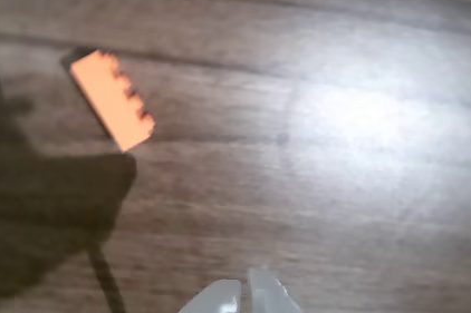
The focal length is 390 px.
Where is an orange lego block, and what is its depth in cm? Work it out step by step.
Pixel: (96, 72)
Endpoints: (88, 56), (140, 142)
Apparent size = sqrt((140 - 88)^2 + (142 - 56)^2) = 100 px
Real size ≈ 3.1 cm
Depth = focal length * real size / apparent size = 390 * 3.1 / 100 = 12.1 cm
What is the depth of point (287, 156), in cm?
14.3
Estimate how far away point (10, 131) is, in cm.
13.5
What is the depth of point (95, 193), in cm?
14.0
